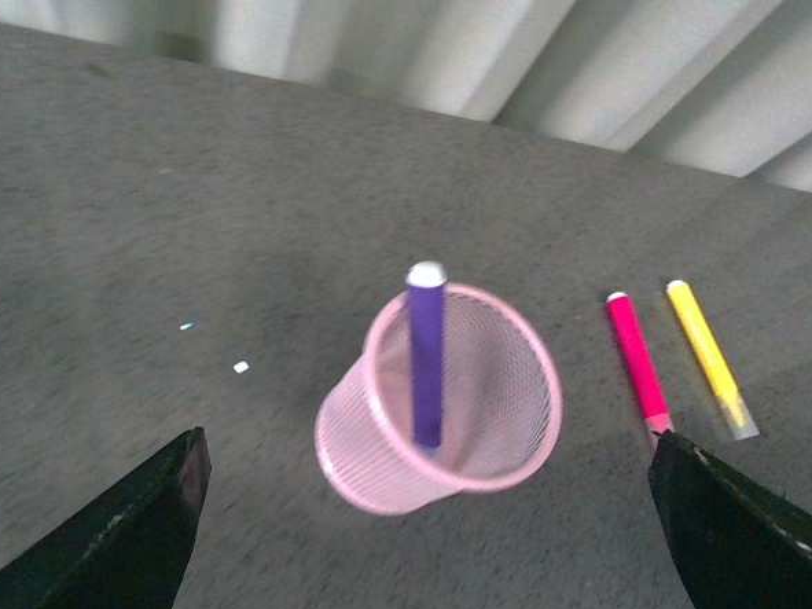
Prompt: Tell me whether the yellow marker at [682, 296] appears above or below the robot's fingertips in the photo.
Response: Above

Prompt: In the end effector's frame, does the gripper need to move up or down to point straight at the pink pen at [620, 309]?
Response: Down

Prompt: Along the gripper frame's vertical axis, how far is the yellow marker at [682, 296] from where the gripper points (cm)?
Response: Down 12.2 cm

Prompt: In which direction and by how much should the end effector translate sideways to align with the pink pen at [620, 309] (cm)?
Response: Right 17.7 cm

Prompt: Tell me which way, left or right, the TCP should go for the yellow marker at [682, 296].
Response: Right

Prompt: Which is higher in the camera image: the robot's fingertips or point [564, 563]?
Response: The robot's fingertips

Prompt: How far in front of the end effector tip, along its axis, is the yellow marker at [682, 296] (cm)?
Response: 32.2 cm

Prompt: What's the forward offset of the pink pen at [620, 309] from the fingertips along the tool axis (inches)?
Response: 11.4 in

